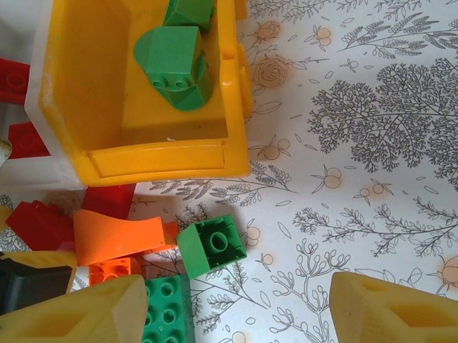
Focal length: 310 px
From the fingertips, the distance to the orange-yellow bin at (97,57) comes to 20.9 centimeters.
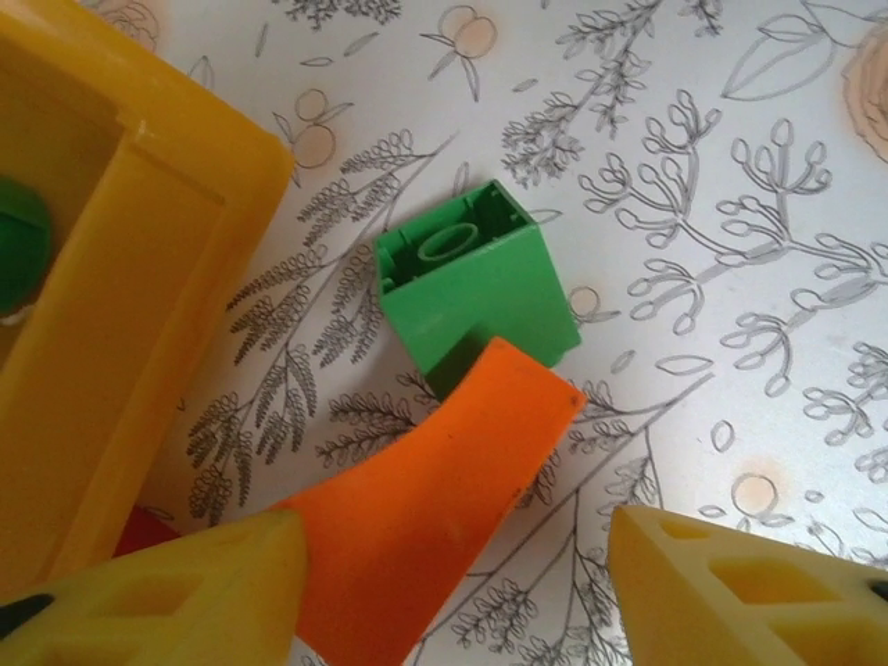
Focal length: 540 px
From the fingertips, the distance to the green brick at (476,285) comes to 4.3 centimeters.
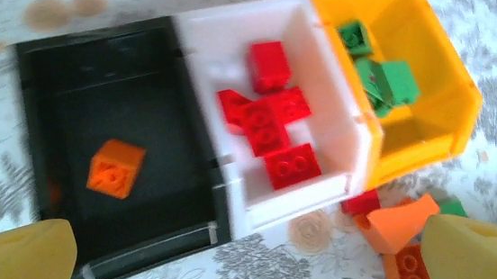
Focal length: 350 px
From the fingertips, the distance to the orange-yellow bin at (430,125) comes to 32.6 centimeters.
